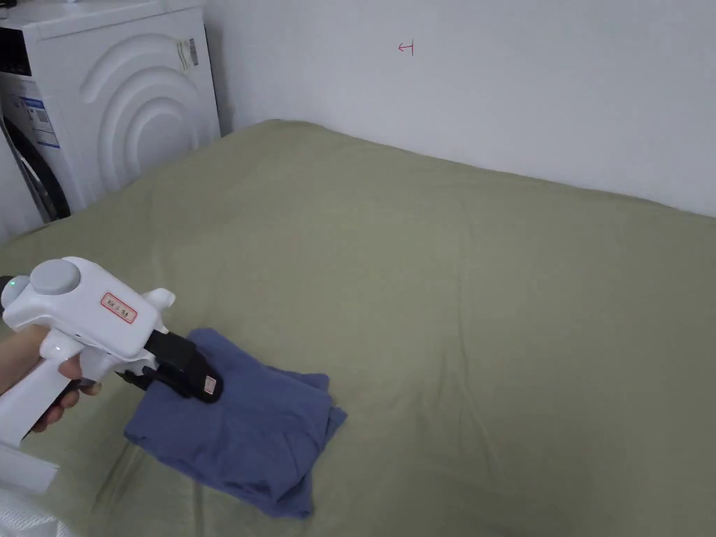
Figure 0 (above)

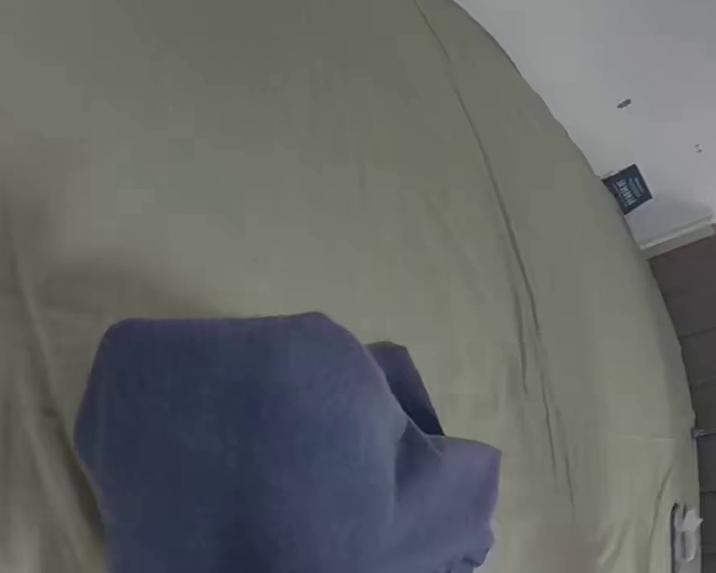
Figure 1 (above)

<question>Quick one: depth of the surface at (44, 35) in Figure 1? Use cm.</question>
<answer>16.2 cm.</answer>
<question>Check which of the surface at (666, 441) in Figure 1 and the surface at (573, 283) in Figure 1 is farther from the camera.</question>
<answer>The surface at (666, 441) in Figure 1.</answer>
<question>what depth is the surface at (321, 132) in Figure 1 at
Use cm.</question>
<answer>26.8 cm.</answer>
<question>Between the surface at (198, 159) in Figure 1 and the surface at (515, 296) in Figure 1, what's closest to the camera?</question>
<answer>The surface at (198, 159) in Figure 1.</answer>
